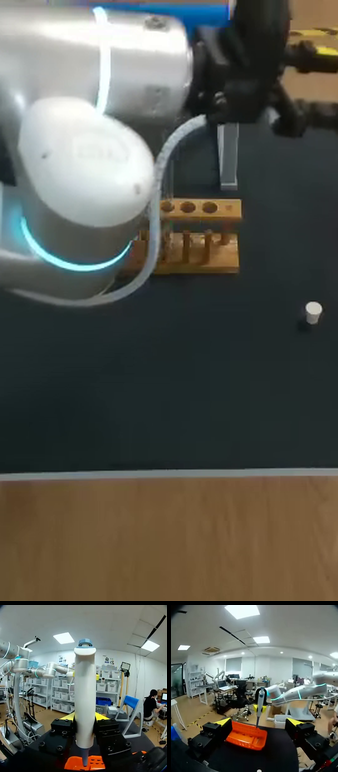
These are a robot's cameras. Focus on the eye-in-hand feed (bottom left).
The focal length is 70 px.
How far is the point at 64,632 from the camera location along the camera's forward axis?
68.08 inches

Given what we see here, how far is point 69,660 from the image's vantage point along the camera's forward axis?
294.1 cm

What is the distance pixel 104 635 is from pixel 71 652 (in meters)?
1.67

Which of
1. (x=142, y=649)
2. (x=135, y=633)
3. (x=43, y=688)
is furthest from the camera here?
(x=43, y=688)

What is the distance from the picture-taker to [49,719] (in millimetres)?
1893

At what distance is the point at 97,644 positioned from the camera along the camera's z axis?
2.33 metres

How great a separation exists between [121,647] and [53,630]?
7.955 feet

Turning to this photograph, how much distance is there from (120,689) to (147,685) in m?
1.63

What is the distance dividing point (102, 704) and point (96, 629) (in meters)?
2.17

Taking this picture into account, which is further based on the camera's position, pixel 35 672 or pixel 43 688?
pixel 43 688

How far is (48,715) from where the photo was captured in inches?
82.13

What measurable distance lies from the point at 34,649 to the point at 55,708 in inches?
117.85

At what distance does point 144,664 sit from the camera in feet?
7.34

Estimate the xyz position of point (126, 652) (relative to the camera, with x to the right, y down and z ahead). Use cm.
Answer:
(181.0, -151.3, 240.7)

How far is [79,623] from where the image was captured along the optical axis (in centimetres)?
132.6

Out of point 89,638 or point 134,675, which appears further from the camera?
point 134,675

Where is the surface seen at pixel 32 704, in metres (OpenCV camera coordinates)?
(-1.298, 0.432, 1.524)

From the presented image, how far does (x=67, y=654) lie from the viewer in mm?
2969

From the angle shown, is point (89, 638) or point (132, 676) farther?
point (132, 676)

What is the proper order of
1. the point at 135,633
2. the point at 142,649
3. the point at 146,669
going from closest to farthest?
the point at 135,633 < the point at 142,649 < the point at 146,669

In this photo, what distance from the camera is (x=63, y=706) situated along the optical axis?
2438 mm

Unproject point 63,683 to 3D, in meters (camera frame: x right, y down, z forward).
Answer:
(-0.682, -0.173, 2.483)

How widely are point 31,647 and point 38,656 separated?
0.95 meters
